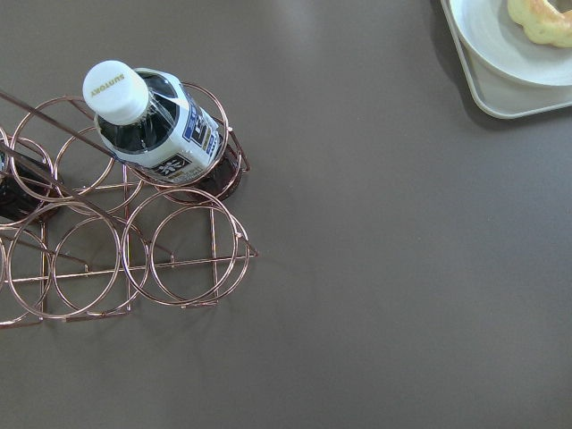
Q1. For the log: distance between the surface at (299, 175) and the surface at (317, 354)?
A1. 17.7 cm

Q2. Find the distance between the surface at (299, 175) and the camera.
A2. 43.0 cm

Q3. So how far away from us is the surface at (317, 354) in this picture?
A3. 39.4 cm

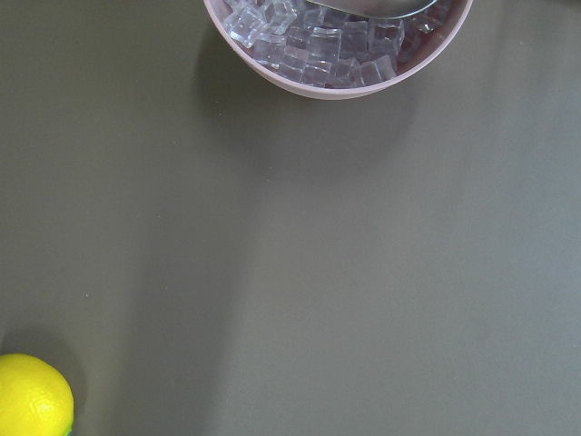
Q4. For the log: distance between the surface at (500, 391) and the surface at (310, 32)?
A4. 34.8 cm

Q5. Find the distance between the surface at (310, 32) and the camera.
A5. 33.0 cm

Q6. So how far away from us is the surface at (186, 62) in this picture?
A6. 38.2 cm

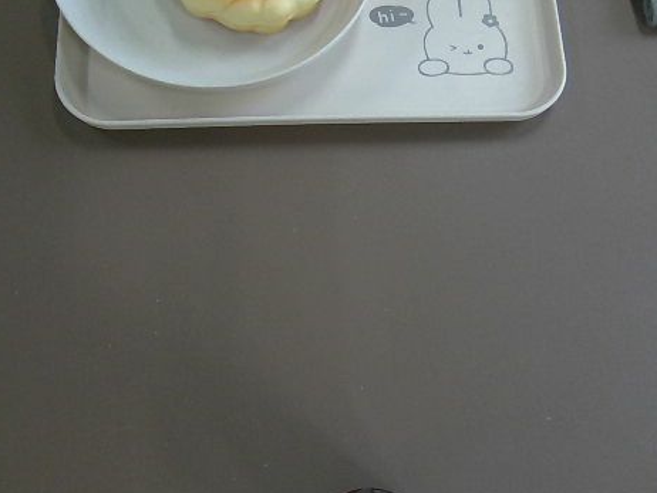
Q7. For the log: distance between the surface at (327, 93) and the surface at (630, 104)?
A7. 19.0 cm

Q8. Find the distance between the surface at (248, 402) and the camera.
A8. 35.6 cm

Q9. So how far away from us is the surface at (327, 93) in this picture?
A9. 41.0 cm

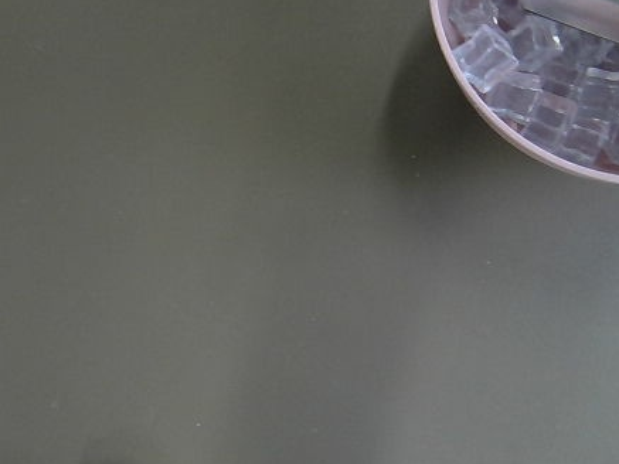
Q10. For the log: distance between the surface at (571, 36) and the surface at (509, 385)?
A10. 19.5 cm

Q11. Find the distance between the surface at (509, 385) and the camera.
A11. 37.6 cm

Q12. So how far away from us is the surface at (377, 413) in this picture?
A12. 38.6 cm

